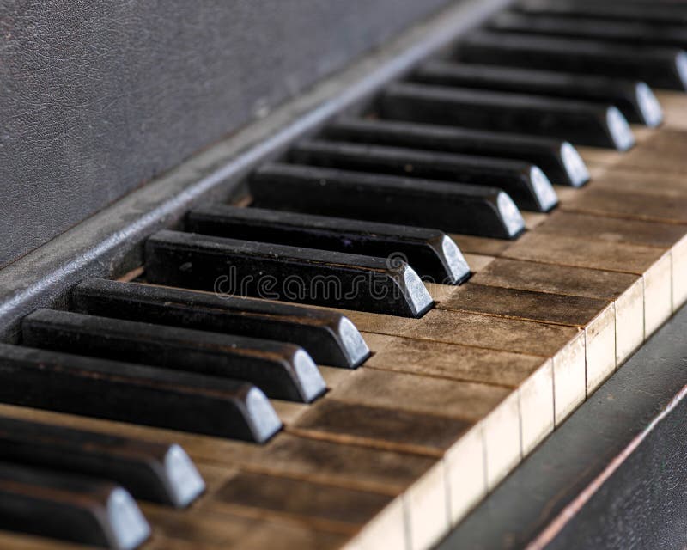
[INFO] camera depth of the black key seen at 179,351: 0.46 m.
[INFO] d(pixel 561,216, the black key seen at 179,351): 0.15 m.
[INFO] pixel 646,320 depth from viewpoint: 0.51 m.
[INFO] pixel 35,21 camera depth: 0.49 m.
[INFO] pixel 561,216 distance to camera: 0.55 m.
